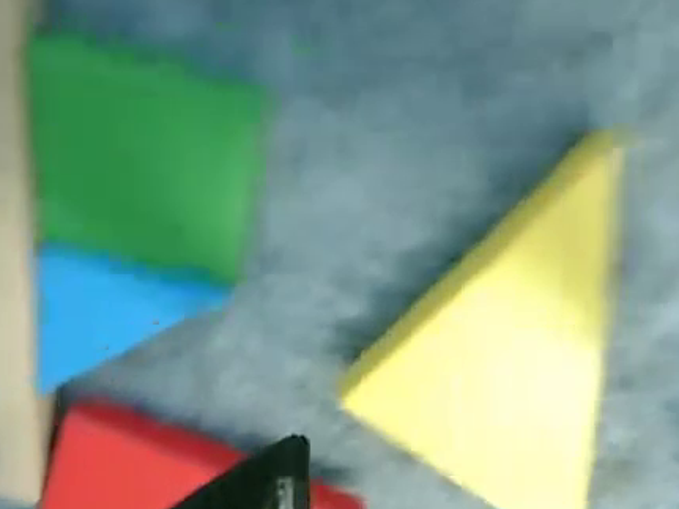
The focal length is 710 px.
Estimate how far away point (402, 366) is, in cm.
13.1
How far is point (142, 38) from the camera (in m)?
0.111
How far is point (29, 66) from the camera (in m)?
0.107
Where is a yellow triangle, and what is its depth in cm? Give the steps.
Pixel: (484, 380)
Endpoints: (399, 321), (604, 344)
Size in pixels = √((604 - 399)² + (344 - 321)²) = 206 px
Actual size ≈ 3.7 cm
Depth = focal length · actual size / size in pixels = 710 · 3.7 / 206 = 12.8 cm
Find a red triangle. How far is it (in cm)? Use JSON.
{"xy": [123, 467], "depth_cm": 15.5}
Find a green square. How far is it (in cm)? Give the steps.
Pixel: (148, 147)
Endpoints: (32, 131), (256, 185)
Size in pixels = √((256 - 32)² + (185 - 131)²) = 230 px
Actual size ≈ 3.6 cm
Depth = focal length · actual size / size in pixels = 710 · 3.6 / 230 = 11.1 cm
